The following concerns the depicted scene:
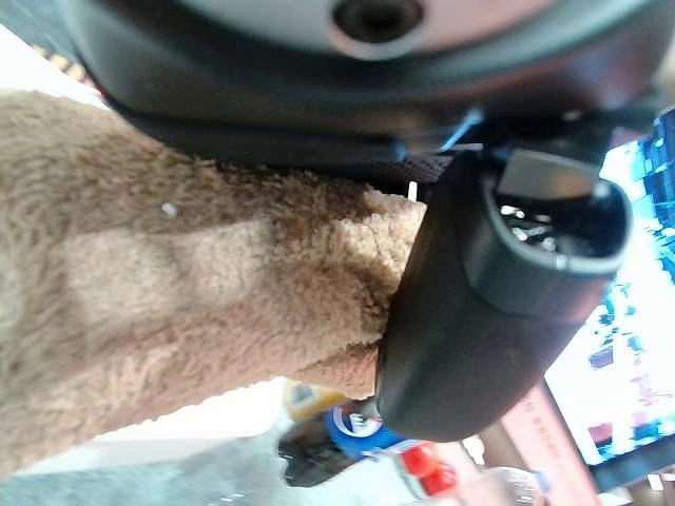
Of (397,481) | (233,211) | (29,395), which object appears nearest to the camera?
(29,395)

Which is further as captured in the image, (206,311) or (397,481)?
(397,481)

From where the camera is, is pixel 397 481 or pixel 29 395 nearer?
pixel 29 395

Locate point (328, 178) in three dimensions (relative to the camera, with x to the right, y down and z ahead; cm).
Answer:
(-0.6, -2.0, 7.5)

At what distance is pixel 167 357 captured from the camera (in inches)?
2.47

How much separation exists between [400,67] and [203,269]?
5.2 centimetres

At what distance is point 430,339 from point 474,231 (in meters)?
0.024

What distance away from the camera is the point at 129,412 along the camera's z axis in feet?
0.204

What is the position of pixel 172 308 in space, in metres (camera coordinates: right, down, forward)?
(-0.036, 0.009, 0.062)

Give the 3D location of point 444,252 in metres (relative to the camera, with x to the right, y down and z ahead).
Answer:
(0.017, -0.002, 0.059)

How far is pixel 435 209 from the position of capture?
65 millimetres

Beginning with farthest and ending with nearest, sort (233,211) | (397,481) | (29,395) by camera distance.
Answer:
(397,481) → (233,211) → (29,395)

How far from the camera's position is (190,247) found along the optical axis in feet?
0.221

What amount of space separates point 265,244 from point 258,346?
23mm

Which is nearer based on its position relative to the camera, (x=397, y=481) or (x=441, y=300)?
(x=441, y=300)

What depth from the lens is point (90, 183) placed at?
0.200 feet

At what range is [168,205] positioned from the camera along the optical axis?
0.217 ft

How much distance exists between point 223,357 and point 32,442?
0.032 meters

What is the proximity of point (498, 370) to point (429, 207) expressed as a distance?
3.5cm

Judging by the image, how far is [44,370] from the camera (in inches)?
2.05

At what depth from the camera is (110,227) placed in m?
0.061

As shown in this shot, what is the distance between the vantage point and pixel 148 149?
64mm
